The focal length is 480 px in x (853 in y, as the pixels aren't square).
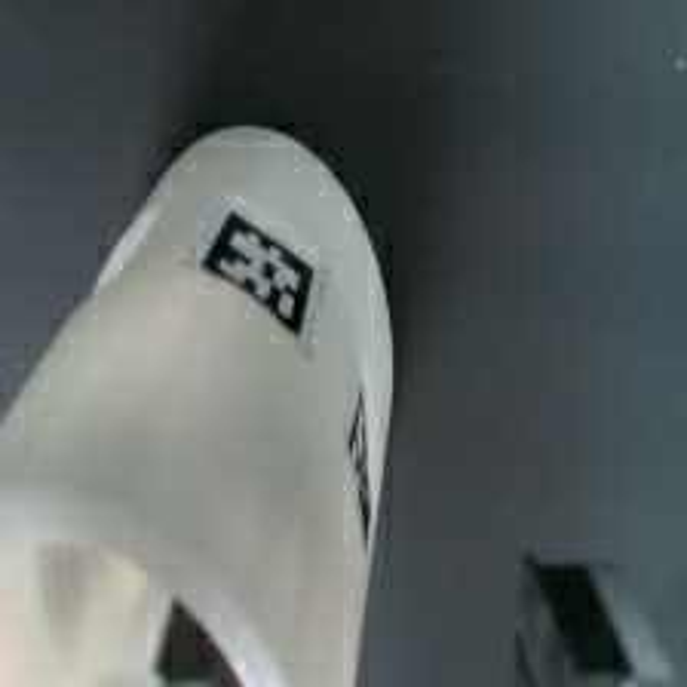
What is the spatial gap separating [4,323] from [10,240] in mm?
16

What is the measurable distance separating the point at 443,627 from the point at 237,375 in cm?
12.0

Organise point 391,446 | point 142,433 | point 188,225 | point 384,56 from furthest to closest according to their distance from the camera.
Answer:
1. point 391,446
2. point 384,56
3. point 188,225
4. point 142,433

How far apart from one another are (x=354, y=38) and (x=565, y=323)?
3.23 inches

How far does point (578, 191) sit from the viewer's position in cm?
14.5

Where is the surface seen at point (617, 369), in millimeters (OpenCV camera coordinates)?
(86, 6, 155)

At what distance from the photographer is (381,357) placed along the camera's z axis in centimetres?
13.6

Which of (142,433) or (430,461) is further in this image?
(430,461)

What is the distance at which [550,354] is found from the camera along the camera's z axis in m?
0.15

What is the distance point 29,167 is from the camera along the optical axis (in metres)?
0.15

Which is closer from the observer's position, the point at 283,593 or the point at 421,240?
the point at 283,593

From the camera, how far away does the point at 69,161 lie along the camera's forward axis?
0.15 meters

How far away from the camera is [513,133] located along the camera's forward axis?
0.470 ft

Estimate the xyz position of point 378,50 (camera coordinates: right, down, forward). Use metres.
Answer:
(0.009, -0.047, 0.140)

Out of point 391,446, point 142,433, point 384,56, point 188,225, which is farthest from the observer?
point 391,446

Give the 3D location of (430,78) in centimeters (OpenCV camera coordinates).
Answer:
(2.4, -4.3, 14.1)

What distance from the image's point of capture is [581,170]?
14.4 cm

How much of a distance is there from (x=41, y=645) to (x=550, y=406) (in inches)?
5.63

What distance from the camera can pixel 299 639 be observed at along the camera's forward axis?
0.226 ft

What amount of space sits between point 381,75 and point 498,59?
3.3 cm

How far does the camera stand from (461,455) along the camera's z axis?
16.2 centimetres

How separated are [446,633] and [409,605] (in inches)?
0.58
